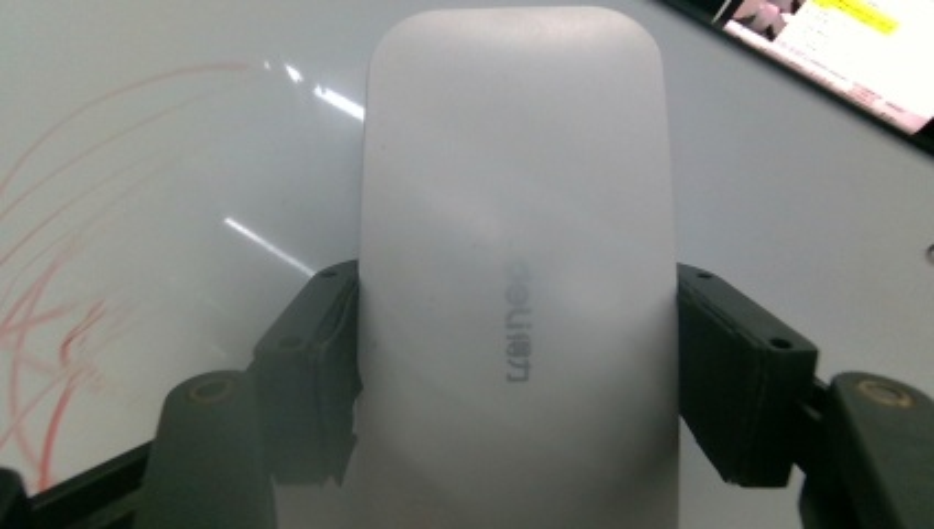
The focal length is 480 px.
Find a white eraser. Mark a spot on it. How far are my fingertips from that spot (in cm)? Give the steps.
Where the fingertips would meet: pixel (504, 292), depth ≈ 11.2 cm
White eraser: pixel (516, 413), depth ≈ 8.3 cm
Ahead = object depth - fingertip depth = 8.3 - 11.2 = -2.9 cm
Right of the fingertips ≈ 0.0 cm
Down from the fingertips ≈ 1.9 cm
Distance = sqrt(ahead^2 + right^2 + down^2) = sqrt((-2.9)^2 + 0.0^2 + 1.9^2) = 3.5 cm
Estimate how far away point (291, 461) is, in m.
0.072
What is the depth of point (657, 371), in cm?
8.5
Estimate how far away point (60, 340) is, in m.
0.123
